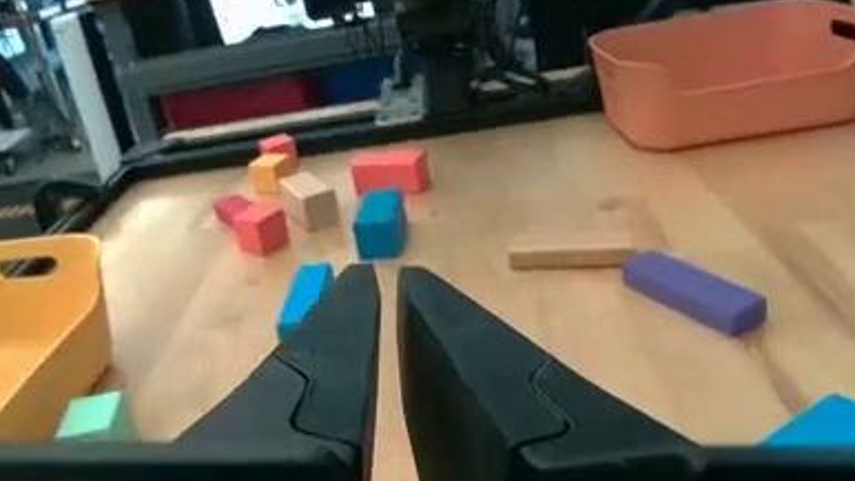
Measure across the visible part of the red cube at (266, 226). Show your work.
Physical size ≈ 4.3 cm
Opposite edges: (237, 241), (285, 218)
Apparent size = √((285 − 237)² + (241 − 218)²) = 53 px
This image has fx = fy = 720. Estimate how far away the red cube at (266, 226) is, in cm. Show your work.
Distance from the camera = focal length × physical size ÷ apparent size = 720 × 4.3 ÷ 53 = 58.4 cm
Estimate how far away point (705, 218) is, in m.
0.48
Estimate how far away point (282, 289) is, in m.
0.51
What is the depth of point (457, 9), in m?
0.69
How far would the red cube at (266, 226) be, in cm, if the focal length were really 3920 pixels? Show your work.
Distance from the camera = focal length × physical size ÷ apparent size = 3920 × 4.3 ÷ 53 = 318.0 cm
